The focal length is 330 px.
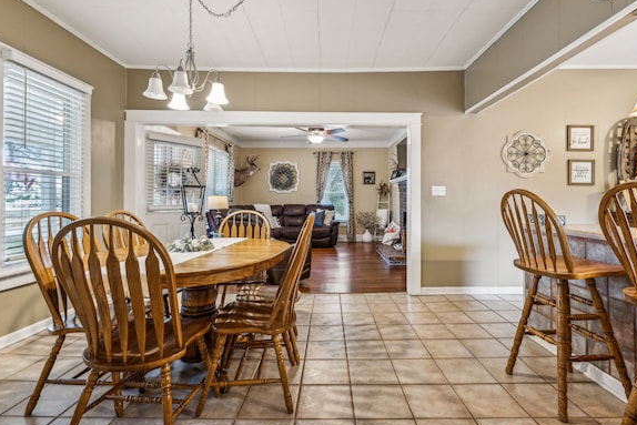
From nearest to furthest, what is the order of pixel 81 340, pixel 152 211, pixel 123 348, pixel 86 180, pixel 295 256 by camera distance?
pixel 123 348 < pixel 295 256 < pixel 81 340 < pixel 86 180 < pixel 152 211

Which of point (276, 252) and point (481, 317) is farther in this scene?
point (481, 317)

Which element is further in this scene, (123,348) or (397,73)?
(397,73)

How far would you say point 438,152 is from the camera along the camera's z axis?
147 inches

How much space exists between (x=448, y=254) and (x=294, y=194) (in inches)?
210

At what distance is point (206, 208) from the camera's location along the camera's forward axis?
20.0ft

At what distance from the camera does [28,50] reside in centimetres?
265

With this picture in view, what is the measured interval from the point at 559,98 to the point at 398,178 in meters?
3.44

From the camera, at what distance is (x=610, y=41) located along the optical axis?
9.82 ft

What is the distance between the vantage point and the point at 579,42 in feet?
6.47

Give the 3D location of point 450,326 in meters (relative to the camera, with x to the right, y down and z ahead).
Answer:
(1.10, 0.95, 2.77)

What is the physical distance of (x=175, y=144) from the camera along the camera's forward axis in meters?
4.29

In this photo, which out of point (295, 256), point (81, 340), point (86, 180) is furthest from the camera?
point (86, 180)

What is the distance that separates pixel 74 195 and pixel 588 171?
5.33 metres

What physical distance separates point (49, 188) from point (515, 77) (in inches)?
157

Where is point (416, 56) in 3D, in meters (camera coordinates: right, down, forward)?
(1.02, -1.63, 3.40)

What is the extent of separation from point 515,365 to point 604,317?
0.69 metres

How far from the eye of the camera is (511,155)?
3684 millimetres

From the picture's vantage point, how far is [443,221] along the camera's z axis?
12.3ft

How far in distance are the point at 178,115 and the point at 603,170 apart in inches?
190

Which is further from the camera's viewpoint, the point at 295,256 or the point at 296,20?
the point at 296,20

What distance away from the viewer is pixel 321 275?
15.3 ft

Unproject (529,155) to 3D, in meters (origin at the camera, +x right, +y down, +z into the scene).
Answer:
(2.39, -0.64, 3.66)
